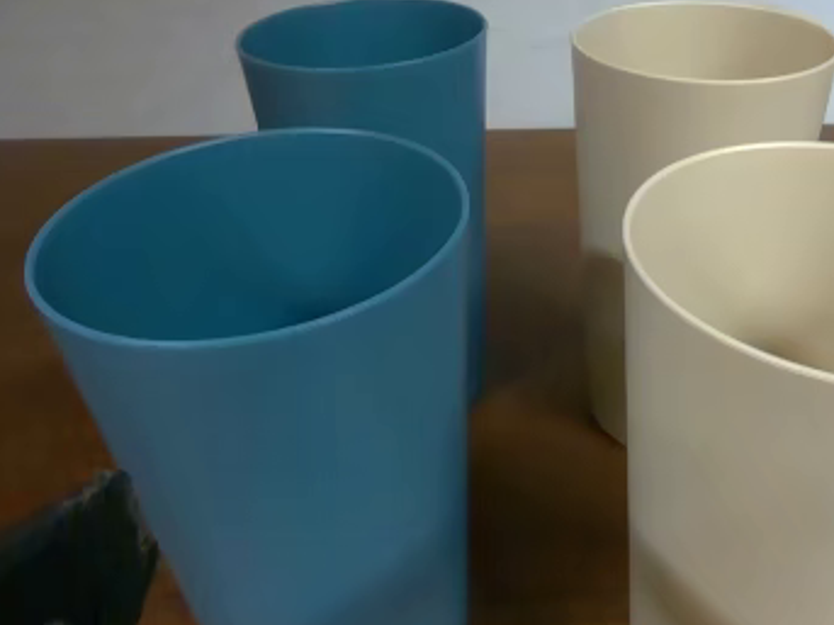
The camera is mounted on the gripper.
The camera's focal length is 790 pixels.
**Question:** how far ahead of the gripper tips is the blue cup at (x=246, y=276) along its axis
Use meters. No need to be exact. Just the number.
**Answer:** 0.11

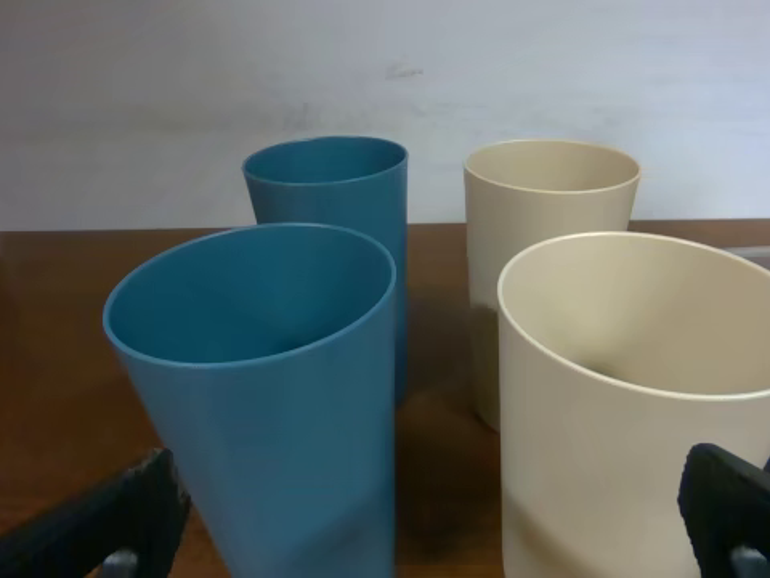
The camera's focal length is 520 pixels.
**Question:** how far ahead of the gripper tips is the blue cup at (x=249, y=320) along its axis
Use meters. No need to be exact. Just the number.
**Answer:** 0.11

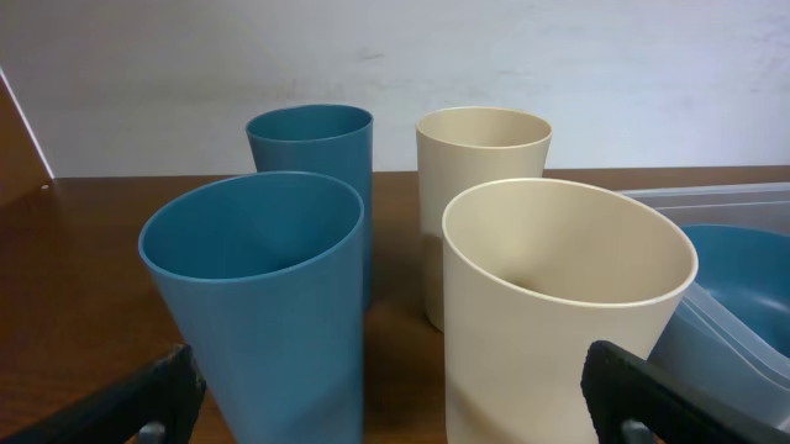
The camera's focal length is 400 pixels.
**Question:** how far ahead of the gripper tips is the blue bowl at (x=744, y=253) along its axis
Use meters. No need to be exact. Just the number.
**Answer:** 0.21

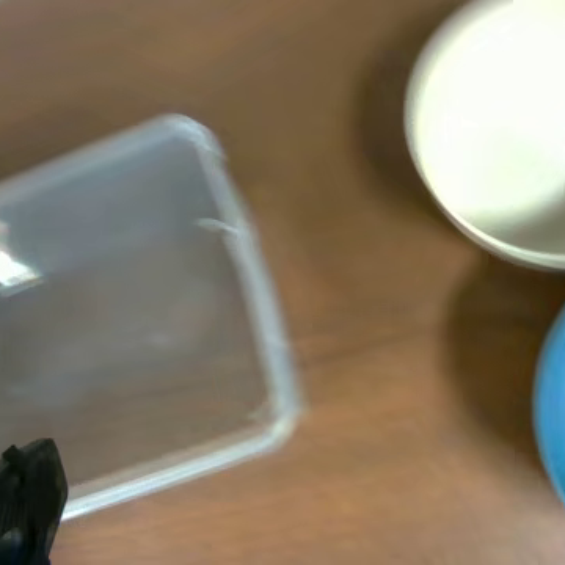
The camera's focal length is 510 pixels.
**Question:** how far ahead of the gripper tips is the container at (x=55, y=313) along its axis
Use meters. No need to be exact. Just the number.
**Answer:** 0.27

